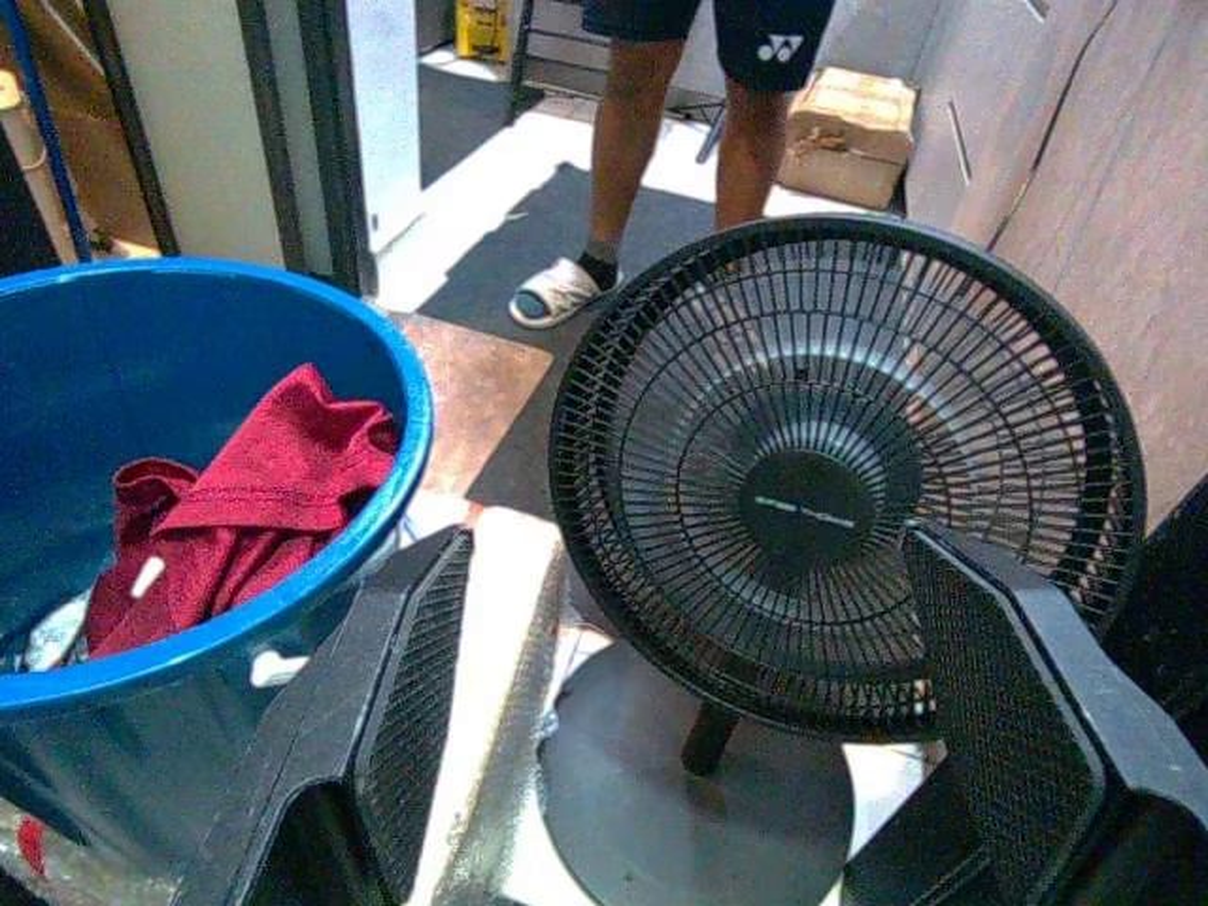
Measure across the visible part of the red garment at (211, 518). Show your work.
Physical size ≈ 18.8 cm
Edges: (98, 583), (389, 417)
Size in the image = sqrt((389 - 98)^2 + (583 - 417)^2) = 335 px
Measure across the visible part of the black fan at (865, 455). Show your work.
Physical size ≈ 33.9 cm
Edges: (606, 611), (1079, 328)
Size in the image = sqrt((1079 - 606)^2 + (611 - 328)^2) = 551 px
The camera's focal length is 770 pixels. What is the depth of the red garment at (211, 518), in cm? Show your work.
Distance from the camera = focal length * physical size / size in the image = 770 * 18.8 / 335 = 43.2 cm
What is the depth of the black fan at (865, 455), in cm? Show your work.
Distance from the camera = focal length * physical size / size in the image = 770 * 33.9 / 551 = 47.4 cm
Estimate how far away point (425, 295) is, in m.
1.45
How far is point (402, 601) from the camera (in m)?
0.09
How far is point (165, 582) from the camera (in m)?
0.41
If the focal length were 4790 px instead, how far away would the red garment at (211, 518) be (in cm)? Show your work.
Distance from the camera = focal length * physical size / size in the image = 4790 * 18.8 / 335 = 268.8 cm
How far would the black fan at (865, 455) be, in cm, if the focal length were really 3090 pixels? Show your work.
Distance from the camera = focal length * physical size / size in the image = 3090 * 33.9 / 551 = 190.1 cm
